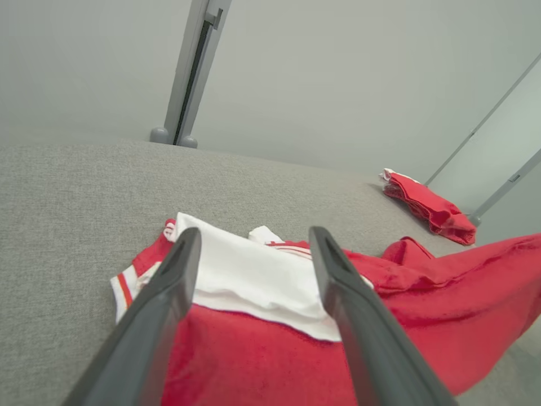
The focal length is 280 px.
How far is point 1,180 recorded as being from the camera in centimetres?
19.2

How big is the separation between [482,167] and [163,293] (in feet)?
4.07

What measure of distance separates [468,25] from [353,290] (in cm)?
91.3

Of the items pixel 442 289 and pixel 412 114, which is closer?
pixel 442 289

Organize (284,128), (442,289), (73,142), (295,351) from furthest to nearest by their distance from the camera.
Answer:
(284,128), (73,142), (442,289), (295,351)

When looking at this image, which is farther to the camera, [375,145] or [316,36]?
[375,145]

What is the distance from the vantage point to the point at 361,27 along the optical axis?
0.63m

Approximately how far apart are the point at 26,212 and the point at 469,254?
0.37m

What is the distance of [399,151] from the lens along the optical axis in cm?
93.8

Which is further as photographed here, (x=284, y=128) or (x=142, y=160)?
(x=284, y=128)

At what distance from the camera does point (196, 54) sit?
0.56 m

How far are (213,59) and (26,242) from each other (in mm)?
515

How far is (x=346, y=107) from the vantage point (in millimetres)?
755

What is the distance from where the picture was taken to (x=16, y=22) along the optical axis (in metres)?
0.41

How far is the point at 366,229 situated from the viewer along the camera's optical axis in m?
0.36

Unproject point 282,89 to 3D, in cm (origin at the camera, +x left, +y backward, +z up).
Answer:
(-2.8, -66.0, 26.8)

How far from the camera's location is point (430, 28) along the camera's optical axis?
0.67 m

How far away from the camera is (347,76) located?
69.4cm

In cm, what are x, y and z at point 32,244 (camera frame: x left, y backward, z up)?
(14.9, -16.2, -2.6)

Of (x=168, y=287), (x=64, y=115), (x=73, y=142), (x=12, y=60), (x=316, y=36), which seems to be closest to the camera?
(x=168, y=287)

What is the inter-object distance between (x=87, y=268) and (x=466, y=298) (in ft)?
0.97

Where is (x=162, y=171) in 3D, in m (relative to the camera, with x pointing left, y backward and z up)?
(0.114, -0.288, 0.033)

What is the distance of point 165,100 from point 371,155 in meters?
0.64
